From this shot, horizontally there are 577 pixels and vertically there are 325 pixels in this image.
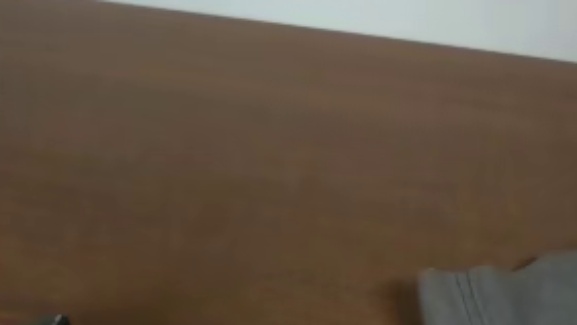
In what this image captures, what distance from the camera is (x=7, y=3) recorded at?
663 millimetres

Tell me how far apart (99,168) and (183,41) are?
0.652 ft

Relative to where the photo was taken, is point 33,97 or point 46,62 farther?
point 46,62

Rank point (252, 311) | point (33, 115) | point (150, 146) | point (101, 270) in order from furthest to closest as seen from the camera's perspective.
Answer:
point (33, 115) > point (150, 146) > point (101, 270) > point (252, 311)

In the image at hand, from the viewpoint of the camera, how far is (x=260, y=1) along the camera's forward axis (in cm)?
63.3

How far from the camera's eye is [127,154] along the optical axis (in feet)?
1.481

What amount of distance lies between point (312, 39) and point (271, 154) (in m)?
0.192

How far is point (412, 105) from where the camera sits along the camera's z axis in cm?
51.0

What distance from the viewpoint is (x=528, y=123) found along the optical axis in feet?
1.600

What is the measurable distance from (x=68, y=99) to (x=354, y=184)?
0.229m

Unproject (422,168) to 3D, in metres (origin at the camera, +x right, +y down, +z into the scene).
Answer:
(0.090, 0.004, 0.438)

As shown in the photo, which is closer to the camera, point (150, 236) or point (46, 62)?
point (150, 236)

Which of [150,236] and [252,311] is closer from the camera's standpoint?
[252,311]

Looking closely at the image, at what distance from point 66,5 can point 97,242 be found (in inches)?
14.12

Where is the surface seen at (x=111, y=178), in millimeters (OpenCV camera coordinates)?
(-106, 9, 430)

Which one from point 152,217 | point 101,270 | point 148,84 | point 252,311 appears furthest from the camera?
point 148,84

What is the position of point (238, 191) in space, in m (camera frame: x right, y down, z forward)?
(-0.029, 0.017, 0.419)

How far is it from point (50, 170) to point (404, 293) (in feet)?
0.764

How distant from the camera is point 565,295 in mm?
329

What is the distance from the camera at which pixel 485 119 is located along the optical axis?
49.3 centimetres

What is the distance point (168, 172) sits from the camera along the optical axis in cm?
43.6

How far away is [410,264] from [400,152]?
11.2cm

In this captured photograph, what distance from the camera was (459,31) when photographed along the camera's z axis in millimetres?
599
